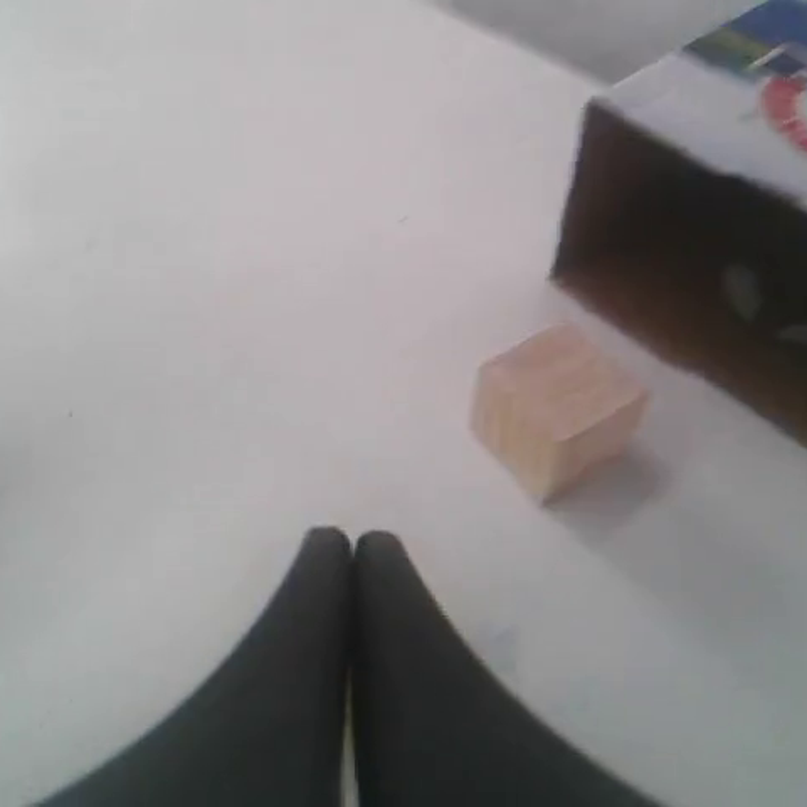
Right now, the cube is 31 centimeters from the gripper tips.
